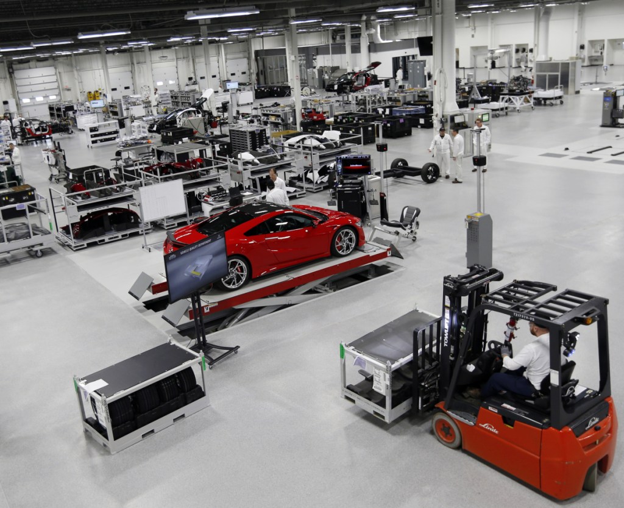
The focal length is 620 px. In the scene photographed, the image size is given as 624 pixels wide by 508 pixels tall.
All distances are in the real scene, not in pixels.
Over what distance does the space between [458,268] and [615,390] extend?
448 centimetres

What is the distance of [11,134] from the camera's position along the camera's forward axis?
34969mm

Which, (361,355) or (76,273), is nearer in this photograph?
(361,355)

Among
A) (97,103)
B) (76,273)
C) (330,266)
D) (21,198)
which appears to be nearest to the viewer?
(330,266)

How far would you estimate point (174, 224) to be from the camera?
15.6m

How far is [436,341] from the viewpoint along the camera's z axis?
22.6 ft

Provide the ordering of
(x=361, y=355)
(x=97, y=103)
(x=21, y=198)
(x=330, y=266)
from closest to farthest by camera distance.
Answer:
(x=361, y=355) < (x=330, y=266) < (x=21, y=198) < (x=97, y=103)

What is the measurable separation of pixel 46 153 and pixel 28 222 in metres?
10.2

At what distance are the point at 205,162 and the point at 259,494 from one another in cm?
1416

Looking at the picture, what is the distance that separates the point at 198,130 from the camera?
29203 mm

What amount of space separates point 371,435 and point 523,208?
9869 millimetres

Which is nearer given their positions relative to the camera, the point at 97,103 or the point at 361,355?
the point at 361,355

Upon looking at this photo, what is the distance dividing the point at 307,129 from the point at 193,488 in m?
23.5

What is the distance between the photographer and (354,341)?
23.6ft

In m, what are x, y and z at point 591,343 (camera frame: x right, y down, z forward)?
(3.78, 1.20, 8.34)

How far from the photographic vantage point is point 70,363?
29.1 feet

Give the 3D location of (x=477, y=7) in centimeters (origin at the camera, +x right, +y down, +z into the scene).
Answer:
(899, -1337, 3353)

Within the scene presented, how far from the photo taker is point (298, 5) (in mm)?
24125

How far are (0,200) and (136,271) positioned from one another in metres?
6.05

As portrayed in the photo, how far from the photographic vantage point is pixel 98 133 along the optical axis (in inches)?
1255

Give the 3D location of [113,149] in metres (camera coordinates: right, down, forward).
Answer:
(-9.72, -5.11, 30.27)

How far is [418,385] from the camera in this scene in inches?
261

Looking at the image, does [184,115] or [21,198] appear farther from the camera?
[184,115]
